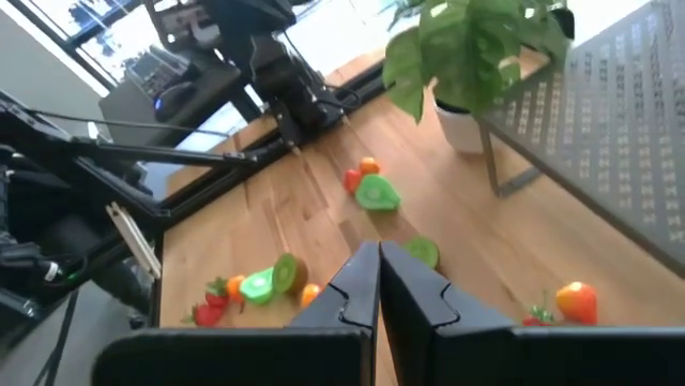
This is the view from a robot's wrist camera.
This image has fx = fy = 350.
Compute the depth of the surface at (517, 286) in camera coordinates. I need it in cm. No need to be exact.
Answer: 35 cm
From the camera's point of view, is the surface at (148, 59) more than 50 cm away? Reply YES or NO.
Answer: YES
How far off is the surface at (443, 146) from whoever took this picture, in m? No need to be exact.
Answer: 0.51 m
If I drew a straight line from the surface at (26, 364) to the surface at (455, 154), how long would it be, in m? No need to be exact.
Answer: 2.74 m
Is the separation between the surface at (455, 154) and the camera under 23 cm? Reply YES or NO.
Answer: NO
